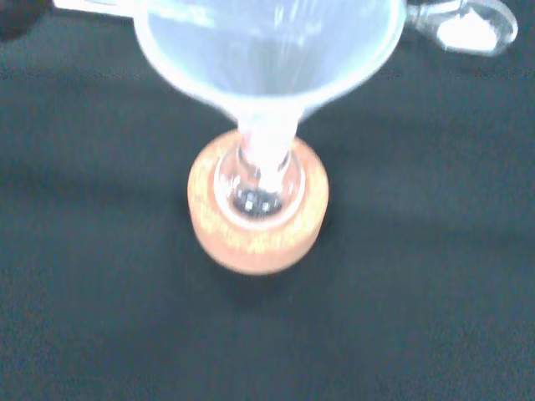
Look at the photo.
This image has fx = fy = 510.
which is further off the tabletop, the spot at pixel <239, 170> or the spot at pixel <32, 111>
The spot at pixel <239, 170>
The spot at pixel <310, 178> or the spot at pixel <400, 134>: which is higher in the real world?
The spot at pixel <310, 178>
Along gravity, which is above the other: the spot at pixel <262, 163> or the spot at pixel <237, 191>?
The spot at pixel <262, 163>
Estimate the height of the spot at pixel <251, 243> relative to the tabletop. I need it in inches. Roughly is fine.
Around 1 inch
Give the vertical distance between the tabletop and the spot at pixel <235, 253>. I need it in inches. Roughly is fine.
Around 1 inch
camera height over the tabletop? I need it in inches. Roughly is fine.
Around 11 inches
